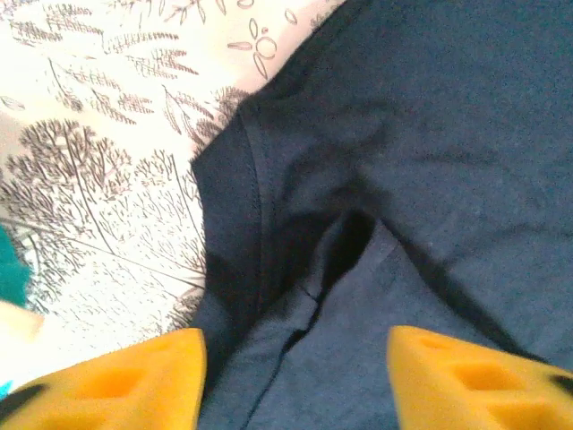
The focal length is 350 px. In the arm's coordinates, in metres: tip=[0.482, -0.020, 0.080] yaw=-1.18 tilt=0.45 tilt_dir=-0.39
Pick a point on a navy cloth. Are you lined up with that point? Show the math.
Navy cloth: at (387, 188)
Where the gripper would land: (250, 278)
Gap right in the image ~ 0.066 m
Gap up in the image ~ 0.036 m
Image right, in the arm's axes = (cos(yaw), sin(yaw)) = (cos(-1.18), sin(-1.18)) = (0.381, -0.925)
Image up, in the arm's axes = (-sin(yaw), cos(yaw)) = (0.925, 0.381)
Move = gap right * image right + gap up * image up = 0.066 * (0.381, -0.925) + 0.036 * (0.925, 0.381) = (0.058, -0.047) m
Target = tip + move = (0.482, -0.020) + (0.058, -0.047) = (0.540, -0.067) m
Distance to move = sqrt(0.058**2 + (-0.047)**2) = 0.075 m
Lined up (within 0.02 m)? 0.075 >= 0.02, so no
